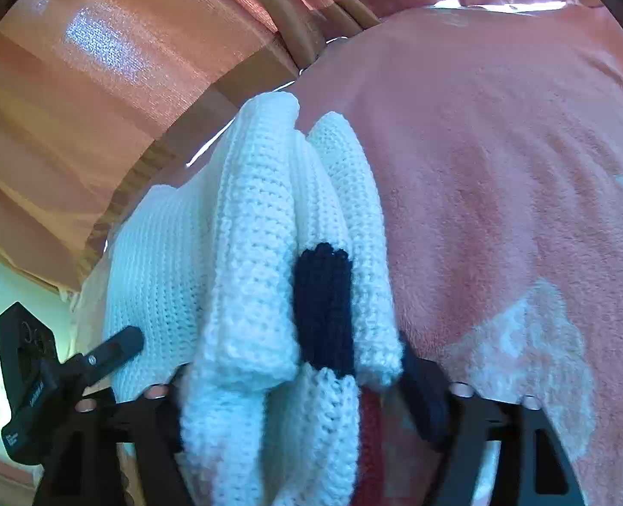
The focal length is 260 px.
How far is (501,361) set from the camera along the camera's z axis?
8.0 cm

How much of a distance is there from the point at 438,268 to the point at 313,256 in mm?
66

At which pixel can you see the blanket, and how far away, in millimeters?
[499, 174], 122 millimeters

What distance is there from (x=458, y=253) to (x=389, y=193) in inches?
2.38

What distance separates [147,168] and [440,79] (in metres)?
0.583

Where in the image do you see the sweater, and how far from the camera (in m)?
(255, 256), 0.086 m

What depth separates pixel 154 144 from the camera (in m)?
0.456

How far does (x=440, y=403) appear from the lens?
0.211ft

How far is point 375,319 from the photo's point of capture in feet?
0.286

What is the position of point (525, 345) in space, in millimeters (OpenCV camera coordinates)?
(88, 36, 77)

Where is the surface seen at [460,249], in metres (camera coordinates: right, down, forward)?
(0.073, -0.002, 0.116)

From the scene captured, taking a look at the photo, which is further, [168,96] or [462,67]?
[168,96]

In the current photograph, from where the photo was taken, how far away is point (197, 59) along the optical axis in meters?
0.316

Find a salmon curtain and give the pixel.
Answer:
[92, 67]

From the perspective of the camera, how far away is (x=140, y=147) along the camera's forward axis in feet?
1.477

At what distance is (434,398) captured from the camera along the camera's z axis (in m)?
0.066

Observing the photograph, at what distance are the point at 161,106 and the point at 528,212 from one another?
19.56 inches

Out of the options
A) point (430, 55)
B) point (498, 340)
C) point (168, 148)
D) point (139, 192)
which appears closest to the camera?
point (498, 340)

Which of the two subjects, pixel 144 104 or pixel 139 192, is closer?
pixel 144 104

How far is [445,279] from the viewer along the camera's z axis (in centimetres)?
11.3
